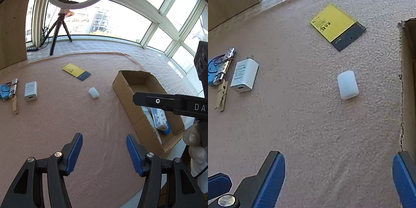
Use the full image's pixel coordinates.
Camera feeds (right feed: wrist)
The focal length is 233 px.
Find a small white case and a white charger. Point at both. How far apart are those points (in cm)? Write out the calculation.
Small white case: pixel (348, 85), depth: about 26.1 cm
White charger: pixel (244, 75), depth: about 32.9 cm
Offset across the image: about 15.2 cm
Depth offset = 32.9 - 26.1 = 6.8 cm
Distance = sqrt(offset across the image^2 + depth offset^2) = sqrt(15.2^2 + 6.8^2) = 16.7 cm
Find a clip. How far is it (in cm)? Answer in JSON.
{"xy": [221, 94], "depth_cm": 35.5}
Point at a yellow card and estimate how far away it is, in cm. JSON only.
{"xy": [336, 24], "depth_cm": 32.8}
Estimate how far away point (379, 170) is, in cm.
21.5
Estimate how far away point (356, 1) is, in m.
0.337
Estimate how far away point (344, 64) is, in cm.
29.0
